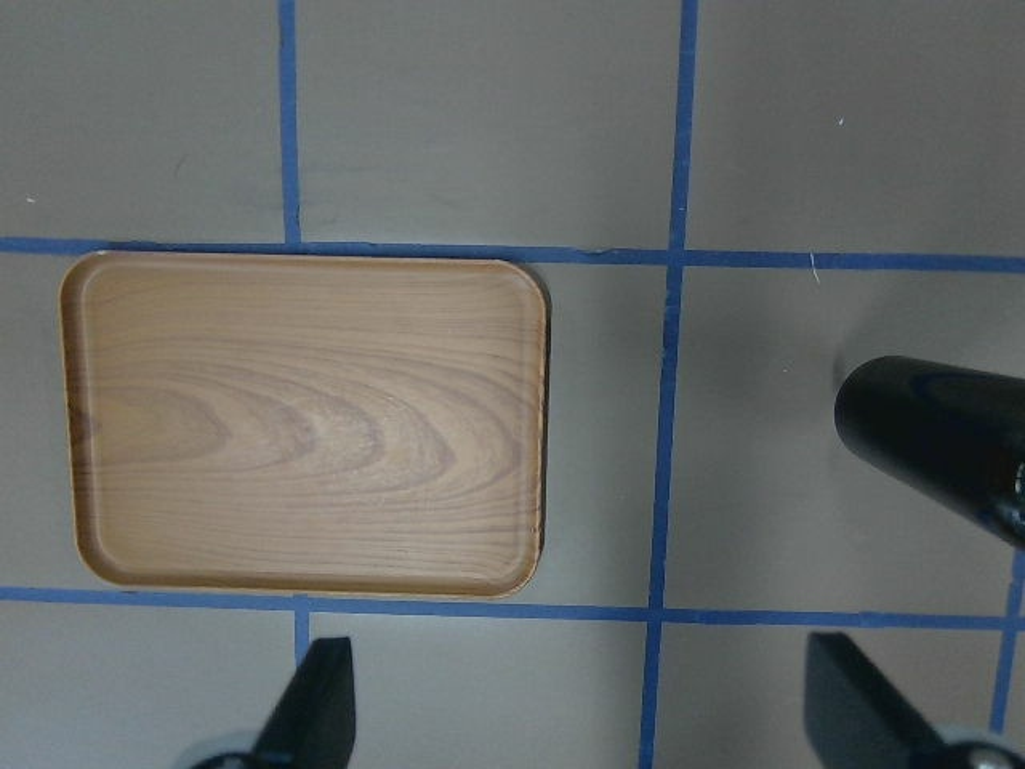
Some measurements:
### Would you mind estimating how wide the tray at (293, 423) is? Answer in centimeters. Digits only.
31.3

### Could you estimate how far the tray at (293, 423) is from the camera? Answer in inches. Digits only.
19.2

